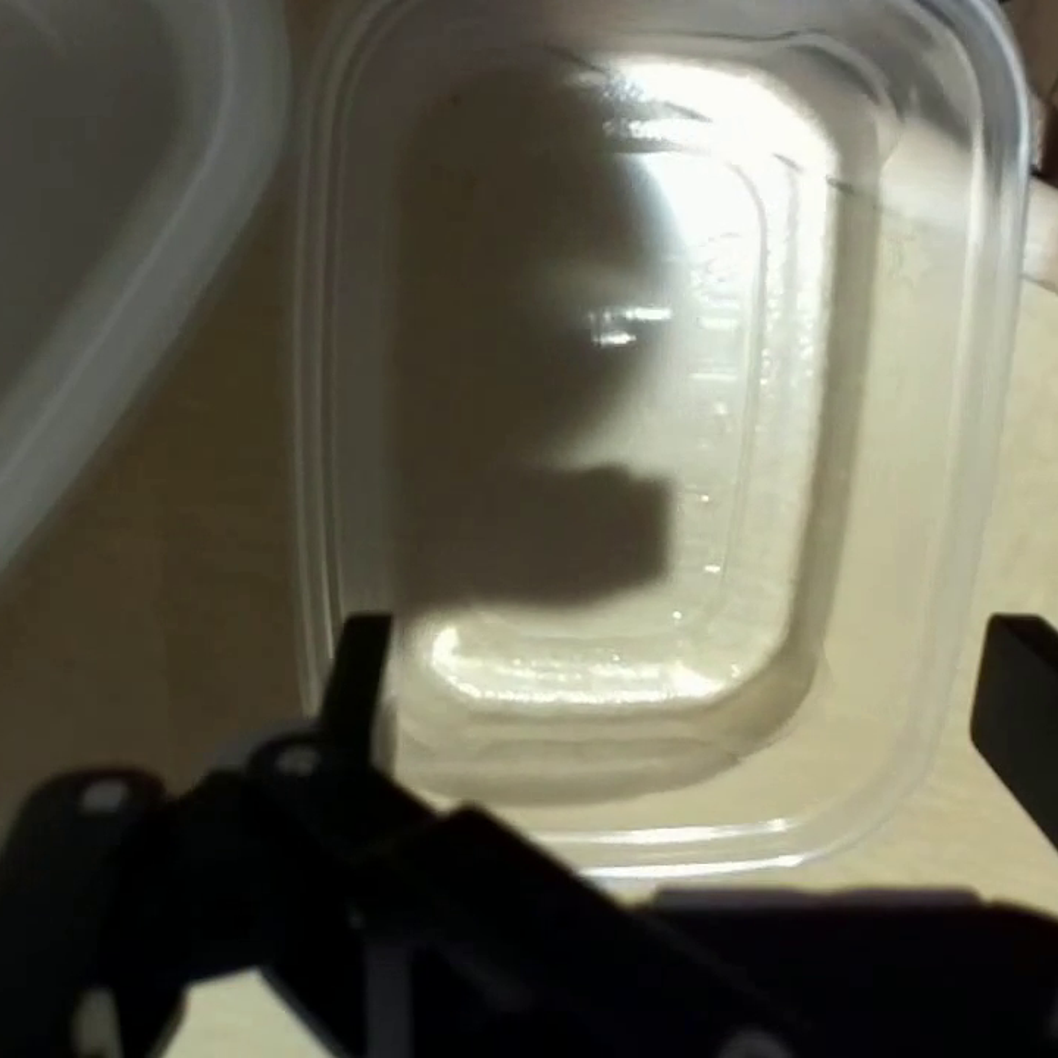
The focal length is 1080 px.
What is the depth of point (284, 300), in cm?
26.5
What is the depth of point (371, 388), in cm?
27.4
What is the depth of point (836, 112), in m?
0.257
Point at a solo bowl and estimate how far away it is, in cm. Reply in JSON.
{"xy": [709, 498], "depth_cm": 29.1}
